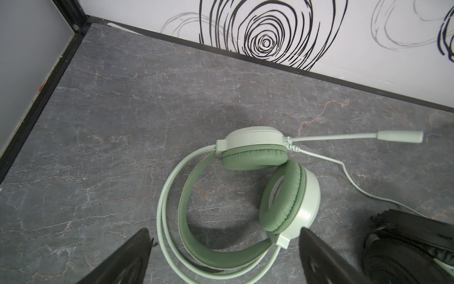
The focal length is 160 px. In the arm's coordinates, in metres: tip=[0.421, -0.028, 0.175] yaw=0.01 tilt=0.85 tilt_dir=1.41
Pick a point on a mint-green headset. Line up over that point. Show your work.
Mint-green headset: at (254, 148)
Spot straight below the gripper: (203, 219)
Offset right in the picture ≈ 0.056 m
Offset up in the picture ≈ 0.082 m
Picture right, in the arm's axes = (cos(yaw), sin(yaw)) = (cos(0.01), sin(0.01)) = (1.000, 0.010)
Picture up, in the arm's axes = (-sin(yaw), cos(yaw)) = (-0.010, 1.000)
Move = offset right * picture right + offset up * picture up = 0.056 * (1.000, 0.010) + 0.082 * (-0.010, 1.000) = (0.055, 0.083) m
Goal = tip + move = (0.421, -0.028) + (0.055, 0.083) = (0.476, 0.055) m
Length of the move = sqrt(0.055^2 + 0.083^2) = 0.100 m
Lined up to begin with (within 0.02 m)? 0.100 >= 0.02, so no
